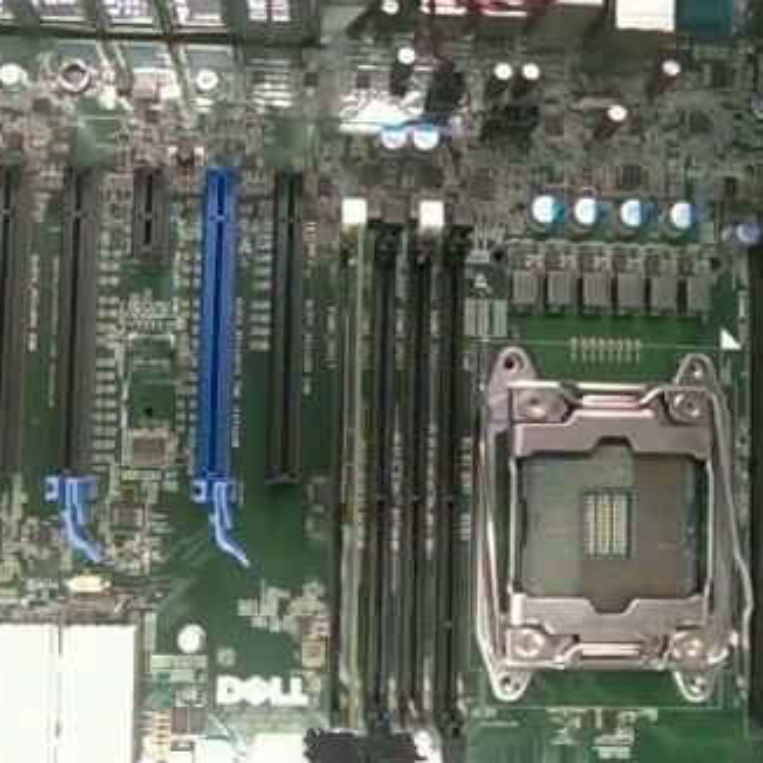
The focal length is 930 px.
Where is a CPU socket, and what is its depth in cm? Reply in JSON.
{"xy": [605, 539], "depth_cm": 27.3}
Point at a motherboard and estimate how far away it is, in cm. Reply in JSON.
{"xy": [427, 387], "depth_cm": 27.5}
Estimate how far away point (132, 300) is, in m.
0.275
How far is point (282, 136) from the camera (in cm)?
28.0
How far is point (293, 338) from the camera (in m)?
0.275
